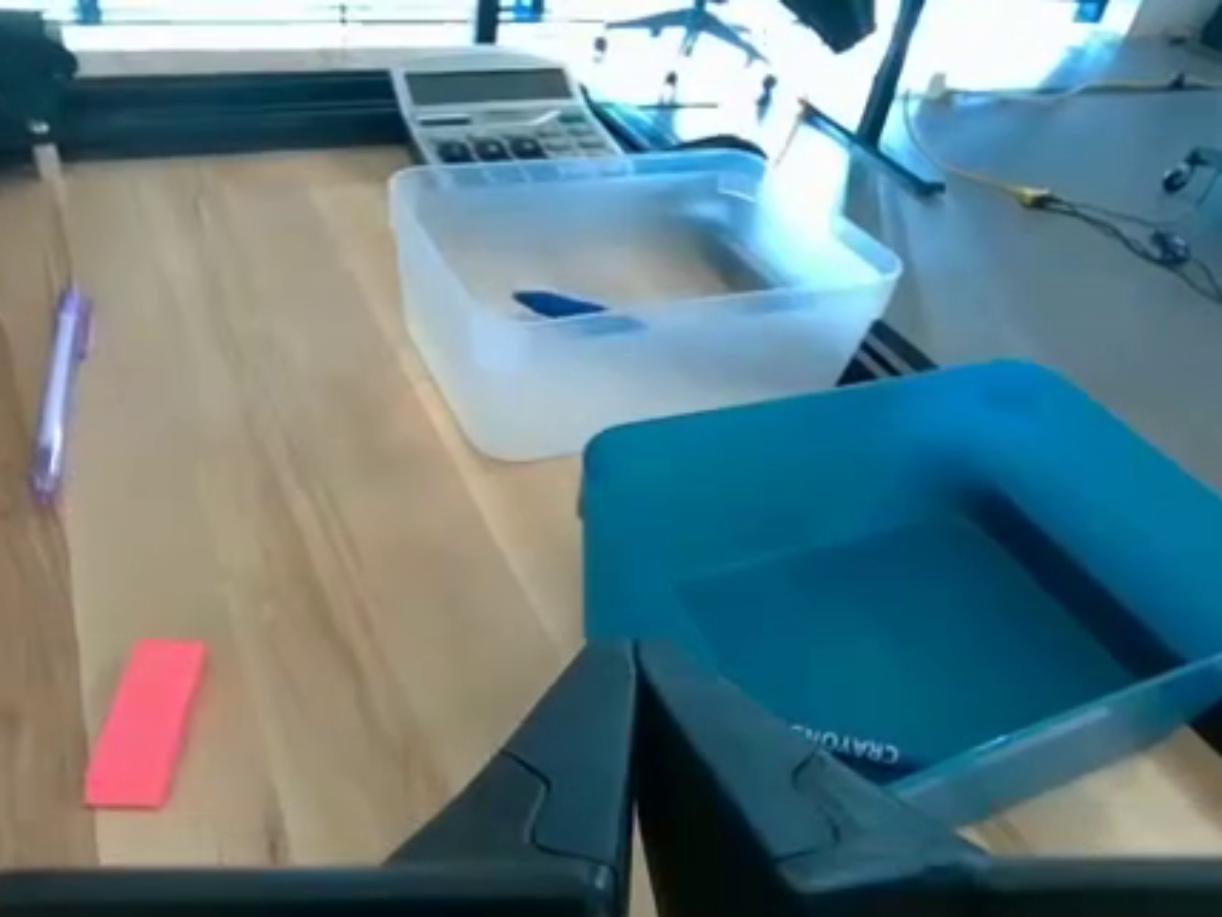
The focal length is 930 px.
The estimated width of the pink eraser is 0.022 meters.
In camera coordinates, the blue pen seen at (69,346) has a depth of 0.366 meters.
